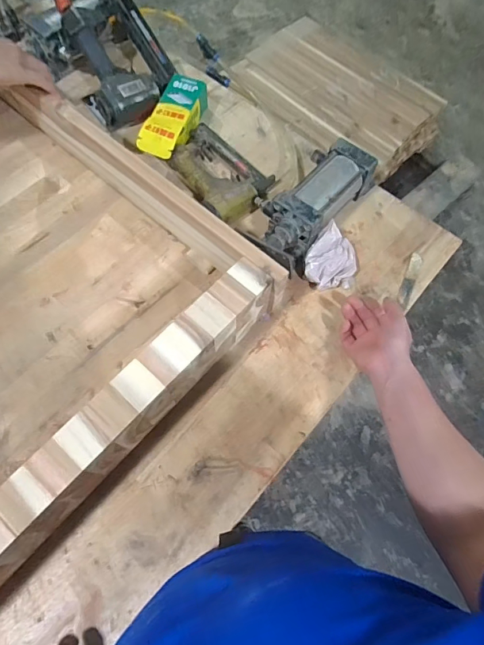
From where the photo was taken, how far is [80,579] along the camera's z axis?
18.54 inches

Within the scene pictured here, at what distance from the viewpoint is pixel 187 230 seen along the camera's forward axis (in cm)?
60.9

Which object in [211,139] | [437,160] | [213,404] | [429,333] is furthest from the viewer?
[437,160]

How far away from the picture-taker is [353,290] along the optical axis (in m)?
0.634

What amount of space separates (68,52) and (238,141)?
341 mm

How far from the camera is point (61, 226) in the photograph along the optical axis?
669 millimetres

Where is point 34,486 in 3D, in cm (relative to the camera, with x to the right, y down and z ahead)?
(-21.1, 16.7, 41.6)

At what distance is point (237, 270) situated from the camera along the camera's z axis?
52.1cm

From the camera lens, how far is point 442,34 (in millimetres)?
1979

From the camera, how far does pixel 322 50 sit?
1544mm

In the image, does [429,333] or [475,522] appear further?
[429,333]

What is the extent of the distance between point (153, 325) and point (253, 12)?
7.069ft

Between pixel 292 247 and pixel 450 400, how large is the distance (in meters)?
1.060

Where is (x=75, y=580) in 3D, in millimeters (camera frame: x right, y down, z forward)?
(-192, 297, 470)

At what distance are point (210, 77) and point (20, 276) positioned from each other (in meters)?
0.529

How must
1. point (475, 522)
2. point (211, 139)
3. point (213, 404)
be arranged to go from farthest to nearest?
point (211, 139) > point (213, 404) > point (475, 522)

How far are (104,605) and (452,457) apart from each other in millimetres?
412

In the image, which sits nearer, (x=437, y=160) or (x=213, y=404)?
(x=213, y=404)

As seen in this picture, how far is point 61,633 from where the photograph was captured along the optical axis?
0.451m

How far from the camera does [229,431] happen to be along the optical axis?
54.6cm

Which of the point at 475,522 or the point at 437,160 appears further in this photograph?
the point at 437,160

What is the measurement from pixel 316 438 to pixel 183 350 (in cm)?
98.6

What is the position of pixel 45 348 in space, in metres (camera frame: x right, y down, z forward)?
(-0.281, 0.037, 0.585)
